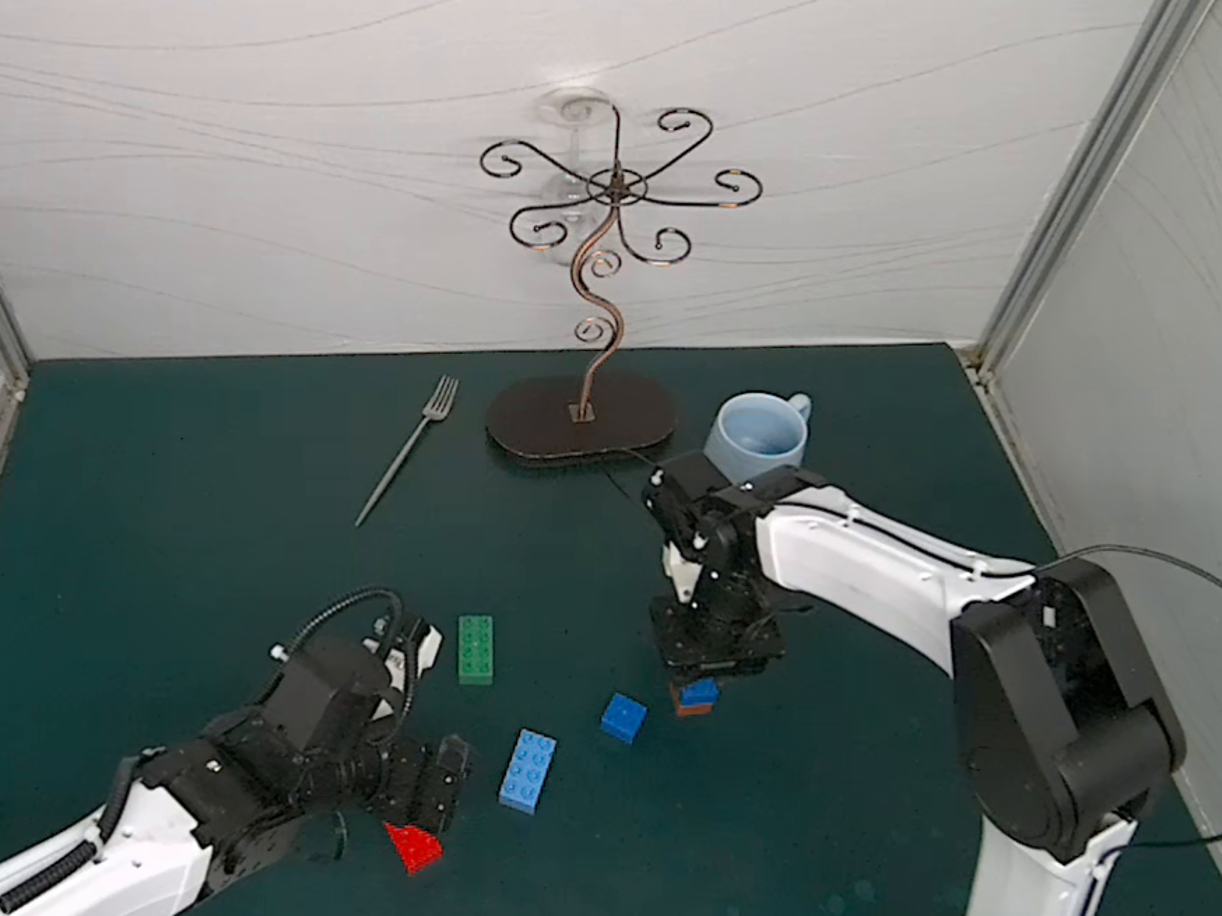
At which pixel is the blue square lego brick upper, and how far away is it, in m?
(624, 716), 0.927 m
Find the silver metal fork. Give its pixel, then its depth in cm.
(442, 399), 119.3 cm
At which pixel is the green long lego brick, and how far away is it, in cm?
(474, 632), 98.2 cm
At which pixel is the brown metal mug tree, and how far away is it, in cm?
(559, 418), 116.8 cm
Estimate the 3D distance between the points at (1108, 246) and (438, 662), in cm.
83.6
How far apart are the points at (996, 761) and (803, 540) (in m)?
0.18
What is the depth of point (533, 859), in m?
0.86
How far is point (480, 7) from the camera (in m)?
0.92
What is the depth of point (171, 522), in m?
1.07
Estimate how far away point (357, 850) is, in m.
0.87
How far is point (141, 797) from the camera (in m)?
0.57
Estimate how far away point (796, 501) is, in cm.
69.6
